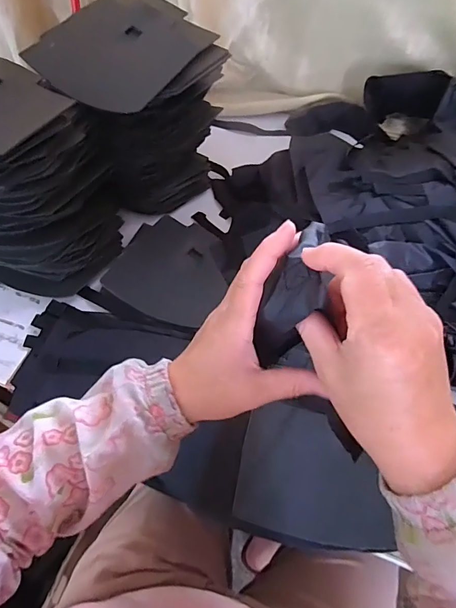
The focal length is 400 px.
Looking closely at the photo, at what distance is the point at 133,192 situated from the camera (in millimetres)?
688

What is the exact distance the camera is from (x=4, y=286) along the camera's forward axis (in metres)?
0.679

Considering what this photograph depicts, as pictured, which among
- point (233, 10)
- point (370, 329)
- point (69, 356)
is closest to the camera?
point (370, 329)

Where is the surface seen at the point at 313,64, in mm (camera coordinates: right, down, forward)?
(198, -558, 899)

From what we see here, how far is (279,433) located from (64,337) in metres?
0.361

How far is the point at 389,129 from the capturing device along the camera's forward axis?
2.927ft

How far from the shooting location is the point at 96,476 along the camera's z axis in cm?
28.9

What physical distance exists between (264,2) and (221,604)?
100.1cm

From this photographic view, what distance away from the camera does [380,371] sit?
8.39 inches

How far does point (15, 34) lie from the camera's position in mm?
927

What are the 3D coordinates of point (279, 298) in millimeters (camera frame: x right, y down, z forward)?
(33, -5, 263)

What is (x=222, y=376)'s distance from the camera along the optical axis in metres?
0.286

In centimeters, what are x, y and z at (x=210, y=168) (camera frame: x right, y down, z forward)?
(-3.6, -26.7, 76.5)

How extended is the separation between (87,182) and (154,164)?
0.137 meters

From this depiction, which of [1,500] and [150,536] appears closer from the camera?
[1,500]

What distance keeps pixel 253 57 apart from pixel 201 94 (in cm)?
37.8

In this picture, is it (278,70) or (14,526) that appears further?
(278,70)

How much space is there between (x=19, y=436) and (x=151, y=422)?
0.112 meters

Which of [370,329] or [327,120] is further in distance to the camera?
[327,120]

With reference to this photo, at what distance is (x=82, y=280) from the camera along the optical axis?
66.6 centimetres

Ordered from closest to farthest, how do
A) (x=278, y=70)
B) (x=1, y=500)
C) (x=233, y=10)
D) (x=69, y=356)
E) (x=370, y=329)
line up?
(x=370, y=329) → (x=1, y=500) → (x=69, y=356) → (x=233, y=10) → (x=278, y=70)

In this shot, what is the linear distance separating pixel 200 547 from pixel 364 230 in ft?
1.596

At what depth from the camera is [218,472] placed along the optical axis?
1.664ft
